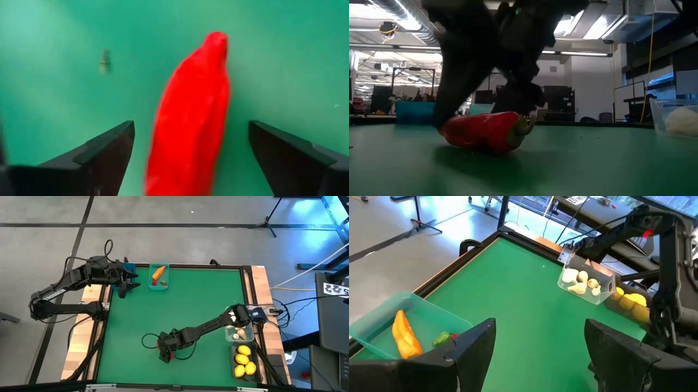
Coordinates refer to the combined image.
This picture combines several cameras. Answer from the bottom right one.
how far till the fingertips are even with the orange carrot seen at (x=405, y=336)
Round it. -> Roughly 21 cm ahead of the tips.
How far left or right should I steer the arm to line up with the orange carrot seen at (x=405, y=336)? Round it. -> 26 cm left.
